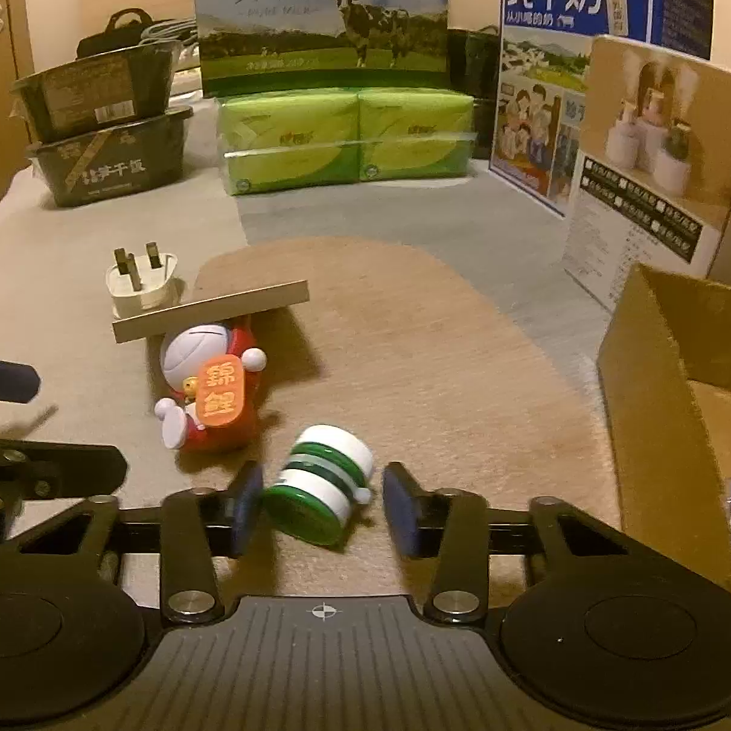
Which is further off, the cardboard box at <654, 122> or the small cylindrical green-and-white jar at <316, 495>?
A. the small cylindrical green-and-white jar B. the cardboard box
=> B.
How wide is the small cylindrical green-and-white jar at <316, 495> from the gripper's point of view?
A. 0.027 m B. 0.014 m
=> A.
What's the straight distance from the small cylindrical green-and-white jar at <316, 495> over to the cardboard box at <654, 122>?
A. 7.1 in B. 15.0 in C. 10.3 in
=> C.
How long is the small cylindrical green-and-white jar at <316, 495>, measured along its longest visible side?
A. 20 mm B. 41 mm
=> B.
